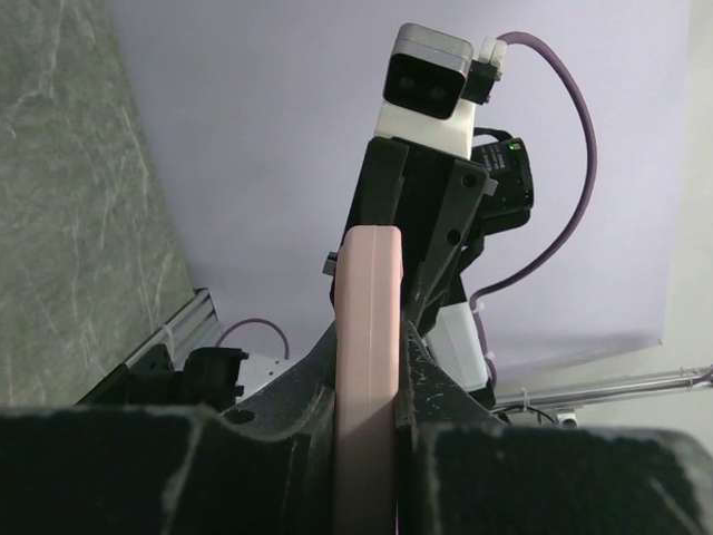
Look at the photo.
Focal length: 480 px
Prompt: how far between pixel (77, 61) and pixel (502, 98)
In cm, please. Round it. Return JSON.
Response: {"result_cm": 60}

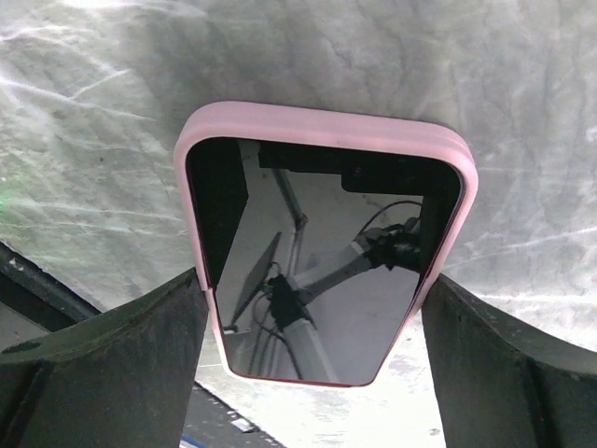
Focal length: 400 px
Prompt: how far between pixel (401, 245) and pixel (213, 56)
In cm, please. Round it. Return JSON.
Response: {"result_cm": 7}

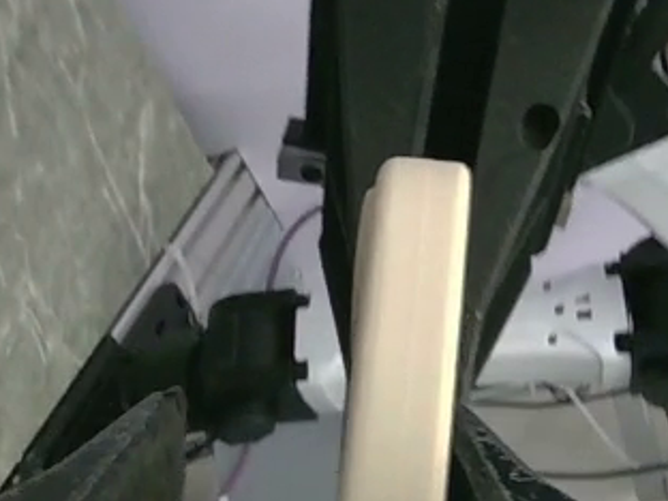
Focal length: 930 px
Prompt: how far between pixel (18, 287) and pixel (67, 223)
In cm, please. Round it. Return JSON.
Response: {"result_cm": 7}

